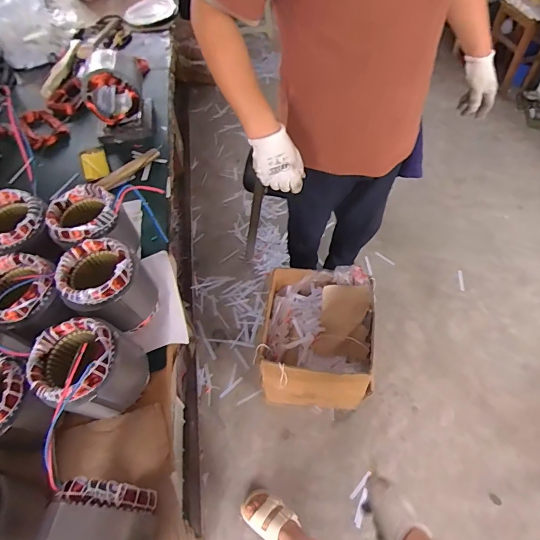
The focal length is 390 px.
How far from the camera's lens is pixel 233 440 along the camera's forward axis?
1.450 metres

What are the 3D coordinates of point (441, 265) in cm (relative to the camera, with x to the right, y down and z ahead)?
(81.6, -1.7, 181.4)

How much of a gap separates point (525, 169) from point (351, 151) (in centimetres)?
171.5

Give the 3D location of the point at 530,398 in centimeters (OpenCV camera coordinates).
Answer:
(100.7, 49.9, 143.6)

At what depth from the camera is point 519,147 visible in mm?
2165

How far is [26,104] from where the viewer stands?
5.057ft

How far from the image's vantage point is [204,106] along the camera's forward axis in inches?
99.84

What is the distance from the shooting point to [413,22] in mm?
735

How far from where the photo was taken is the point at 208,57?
77.3cm

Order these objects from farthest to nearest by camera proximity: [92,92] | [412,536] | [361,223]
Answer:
[361,223] > [92,92] > [412,536]

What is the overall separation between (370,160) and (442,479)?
3.840 feet

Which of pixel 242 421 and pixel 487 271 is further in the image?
pixel 487 271

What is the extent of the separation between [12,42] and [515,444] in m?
2.382

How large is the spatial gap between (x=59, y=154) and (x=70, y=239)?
21.89 inches

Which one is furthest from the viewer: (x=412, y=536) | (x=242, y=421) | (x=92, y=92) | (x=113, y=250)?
(x=242, y=421)

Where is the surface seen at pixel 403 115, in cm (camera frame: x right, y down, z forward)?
(29.8, -34.0, 86.7)

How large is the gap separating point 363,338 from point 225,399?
2.079 feet

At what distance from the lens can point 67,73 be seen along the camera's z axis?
4.730 feet

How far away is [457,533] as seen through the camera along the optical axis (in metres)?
1.202

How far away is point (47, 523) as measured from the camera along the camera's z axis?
523mm

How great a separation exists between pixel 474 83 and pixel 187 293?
53.18 inches

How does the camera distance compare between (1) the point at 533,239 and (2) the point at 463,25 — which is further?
(1) the point at 533,239

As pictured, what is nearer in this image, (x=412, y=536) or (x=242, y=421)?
(x=412, y=536)
